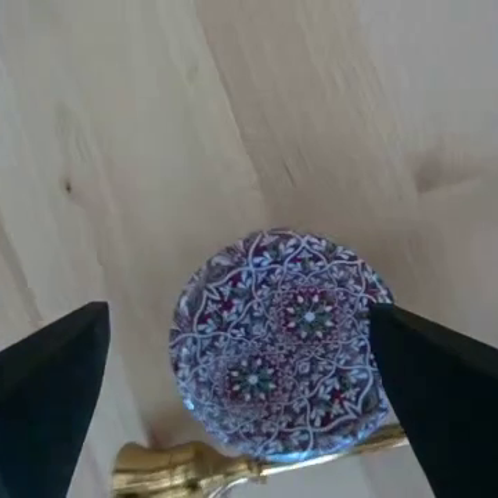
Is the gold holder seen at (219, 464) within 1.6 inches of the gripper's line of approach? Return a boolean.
False
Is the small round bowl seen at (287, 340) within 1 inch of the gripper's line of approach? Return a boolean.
True
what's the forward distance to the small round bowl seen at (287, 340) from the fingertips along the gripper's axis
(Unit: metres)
Still 0.005 metres.
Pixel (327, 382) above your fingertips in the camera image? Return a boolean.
False.
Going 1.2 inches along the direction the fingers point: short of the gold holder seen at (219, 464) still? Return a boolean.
False
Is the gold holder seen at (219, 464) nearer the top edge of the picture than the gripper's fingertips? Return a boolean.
False.
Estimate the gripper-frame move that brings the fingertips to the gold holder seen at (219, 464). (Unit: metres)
Shift 0.005 metres left, 0.058 metres down and 0.013 metres forward.
